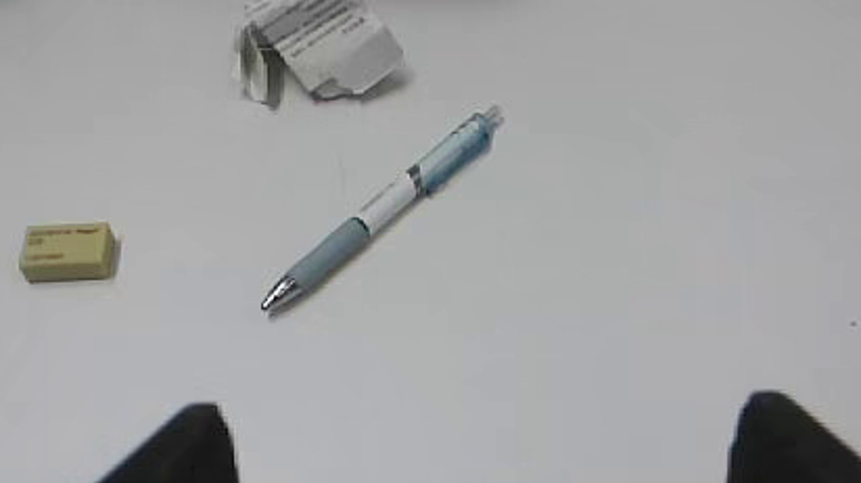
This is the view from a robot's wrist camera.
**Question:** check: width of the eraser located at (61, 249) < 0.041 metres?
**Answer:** yes

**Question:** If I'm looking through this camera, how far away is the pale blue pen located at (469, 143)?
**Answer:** approx. 45.1 centimetres

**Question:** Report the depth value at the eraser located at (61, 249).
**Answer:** approx. 40.4 centimetres

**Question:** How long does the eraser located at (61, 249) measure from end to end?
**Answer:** approx. 3.4 centimetres

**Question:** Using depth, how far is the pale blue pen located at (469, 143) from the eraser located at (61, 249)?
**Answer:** approx. 17.2 centimetres

